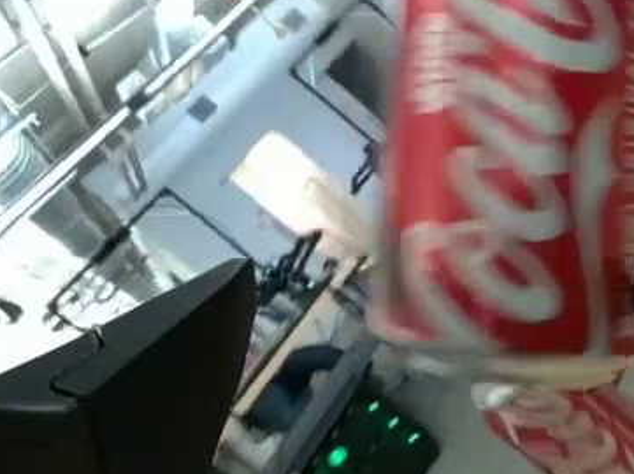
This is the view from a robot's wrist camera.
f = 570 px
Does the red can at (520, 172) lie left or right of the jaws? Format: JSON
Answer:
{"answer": "right"}
